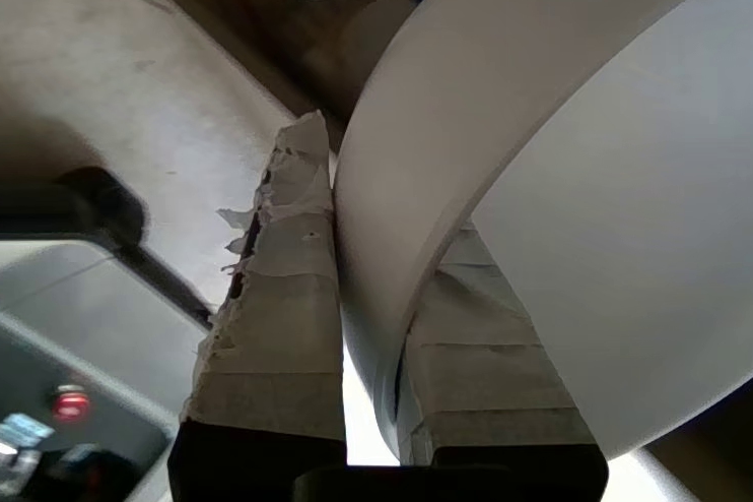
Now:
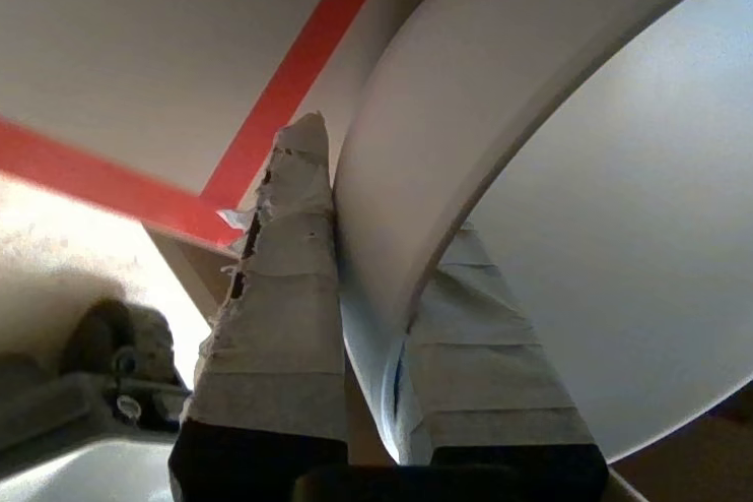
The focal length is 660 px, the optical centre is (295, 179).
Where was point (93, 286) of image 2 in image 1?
[78, 151]
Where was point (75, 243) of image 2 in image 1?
[79, 95]
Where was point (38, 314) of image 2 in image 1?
[13, 158]
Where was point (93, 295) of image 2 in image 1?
[74, 161]
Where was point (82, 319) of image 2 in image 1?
[54, 181]
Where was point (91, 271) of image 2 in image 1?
[82, 134]
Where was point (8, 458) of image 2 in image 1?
out of view
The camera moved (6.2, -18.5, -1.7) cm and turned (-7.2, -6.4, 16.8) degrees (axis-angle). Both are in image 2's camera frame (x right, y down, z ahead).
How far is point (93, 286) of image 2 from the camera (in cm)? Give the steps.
Match in image 1: (78, 151)
Lens distortion: small
Corrected for the turn = (78, 151) rotated by (7.2, 6.4, -16.8) degrees = (144, 123)
Shift in y = 123 − 286 = -163 px
Pixels from centre = 123 − 179 = -56 px
Depth = (focal length × move down − pixels from centre × move ahead) ÷ shift = (660 × (-18.5) − (-56) × (-1.7)) ÷ (-163) = (-12210 − 95.2) ÷ (-163) = -12305.2 ÷ (-163) = 75.5 cm
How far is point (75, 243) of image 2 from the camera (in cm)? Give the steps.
Match in image 1: (79, 95)
Lens distortion: small
Corrected for the turn = (79, 95) rotated by (7.2, 6.4, -16.8) degrees = (127, 69)
Shift in y = 69 − 243 = -174 px
Pixels from centre = 69 − 179 = -110 px
Depth = (focal length × move down − pixels from centre × move ahead) ÷ shift = (660 × (-18.5) − (-110) × (-1.7)) ÷ (-174) = (-12210 − 187) ÷ (-174) = -12397 ÷ (-174) = 71.2 cm
